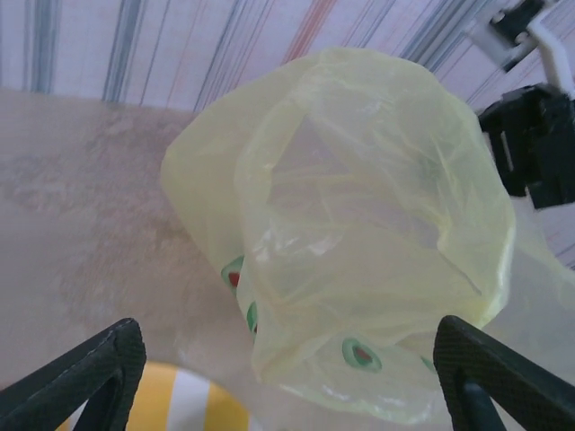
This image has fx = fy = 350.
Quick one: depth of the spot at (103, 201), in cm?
37 cm.

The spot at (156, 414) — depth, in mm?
258 mm.

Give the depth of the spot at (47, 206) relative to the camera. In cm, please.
33 cm.

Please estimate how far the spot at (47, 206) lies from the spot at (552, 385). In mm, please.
387 mm.

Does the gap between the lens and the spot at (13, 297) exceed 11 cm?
Yes.

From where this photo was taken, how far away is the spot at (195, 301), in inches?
14 in.

